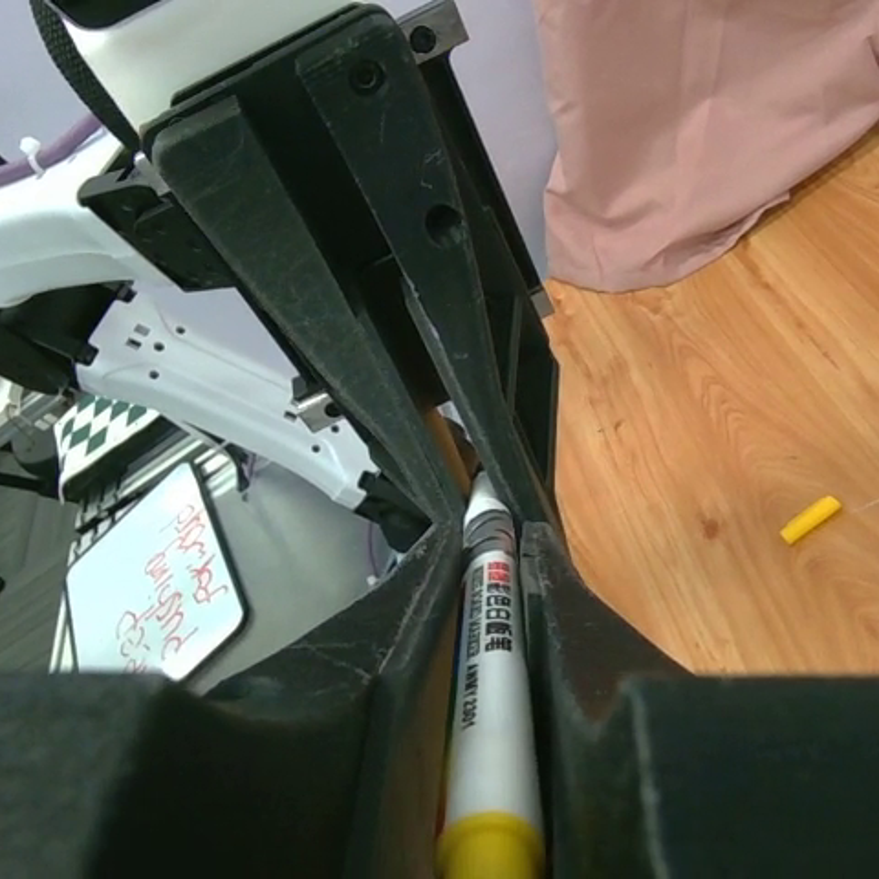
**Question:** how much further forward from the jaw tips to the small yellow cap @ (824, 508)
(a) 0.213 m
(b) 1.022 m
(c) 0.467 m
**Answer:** (a) 0.213 m

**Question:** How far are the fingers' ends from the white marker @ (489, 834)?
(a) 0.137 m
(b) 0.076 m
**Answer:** (b) 0.076 m

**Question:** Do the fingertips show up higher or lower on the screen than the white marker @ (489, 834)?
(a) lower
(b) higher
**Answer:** (b) higher

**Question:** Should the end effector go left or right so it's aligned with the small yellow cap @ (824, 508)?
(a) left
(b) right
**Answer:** (b) right

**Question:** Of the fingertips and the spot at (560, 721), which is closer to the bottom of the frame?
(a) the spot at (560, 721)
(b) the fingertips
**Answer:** (a) the spot at (560, 721)

